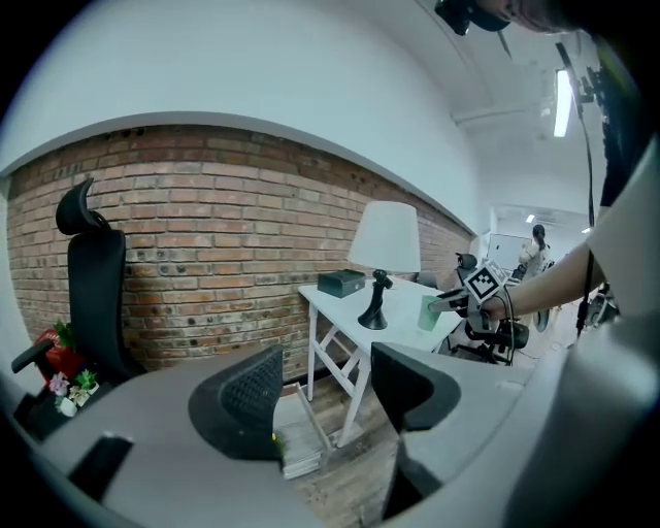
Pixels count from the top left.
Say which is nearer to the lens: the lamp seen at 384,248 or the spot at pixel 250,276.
lamp seen at 384,248
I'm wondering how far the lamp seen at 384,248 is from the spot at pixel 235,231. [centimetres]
58.9
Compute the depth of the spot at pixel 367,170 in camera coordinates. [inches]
35.2
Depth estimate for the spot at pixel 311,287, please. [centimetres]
80.5
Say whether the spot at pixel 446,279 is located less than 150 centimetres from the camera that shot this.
No
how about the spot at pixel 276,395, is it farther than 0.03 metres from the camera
Yes
